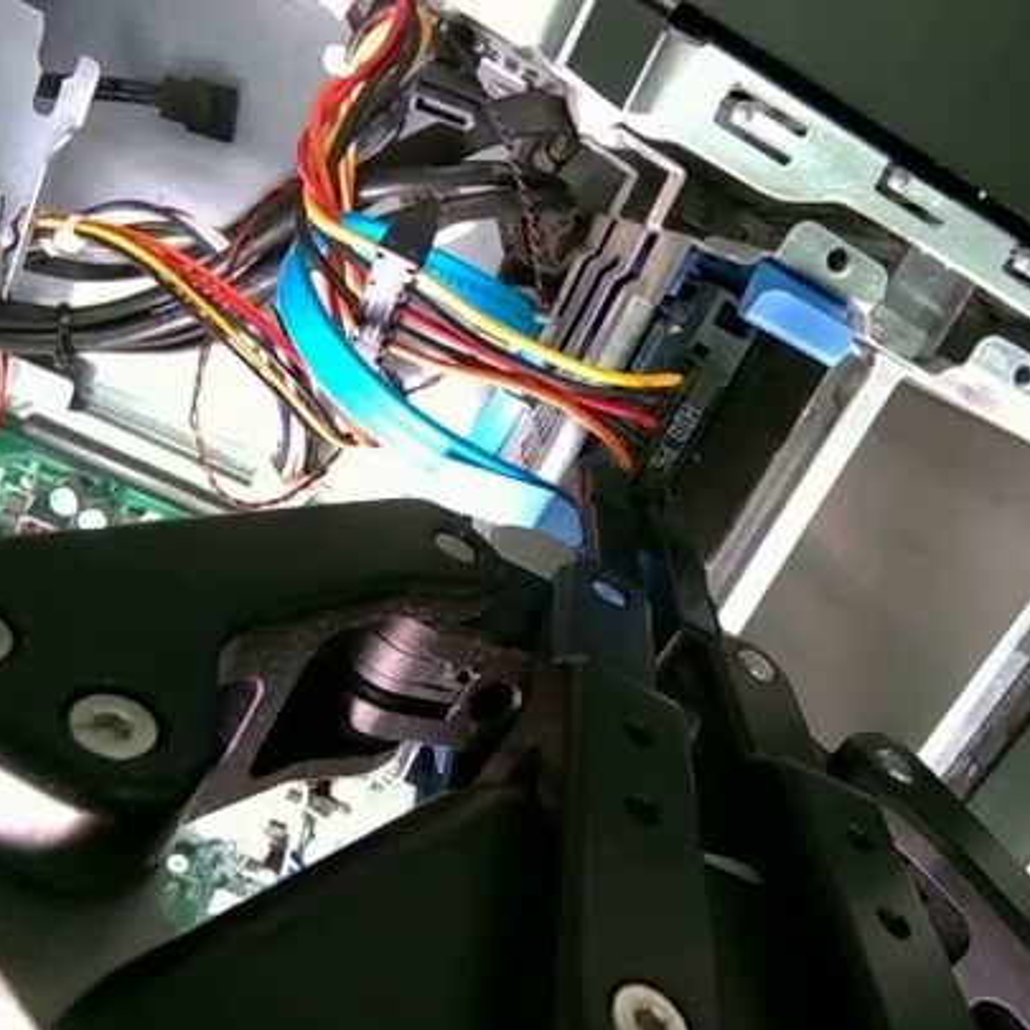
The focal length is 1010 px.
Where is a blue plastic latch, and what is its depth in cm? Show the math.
Pixel: (802, 316)
Opposite edges: (749, 286), (852, 341)
Apparent span = √((852 - 749)² + (341 - 286)²) = 117 px
Real span ≈ 1.7 cm
Distance = focal length × real span / apparent span = 1010 × 1.7 / 117 = 14.7 cm
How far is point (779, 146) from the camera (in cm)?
13.1
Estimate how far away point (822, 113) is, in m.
0.13
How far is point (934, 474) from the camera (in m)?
0.24
